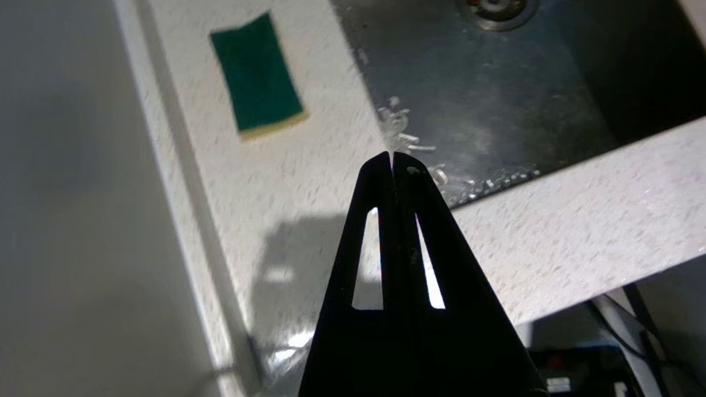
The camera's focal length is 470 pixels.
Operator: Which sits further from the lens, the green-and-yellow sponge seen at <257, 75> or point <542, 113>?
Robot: Point <542, 113>
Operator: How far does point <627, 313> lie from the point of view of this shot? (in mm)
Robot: 1041 millimetres
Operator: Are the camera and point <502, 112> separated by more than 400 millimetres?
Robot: Yes
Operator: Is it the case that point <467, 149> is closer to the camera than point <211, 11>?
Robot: No
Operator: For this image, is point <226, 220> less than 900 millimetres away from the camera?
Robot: Yes
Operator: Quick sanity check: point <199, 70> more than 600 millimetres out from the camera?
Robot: No
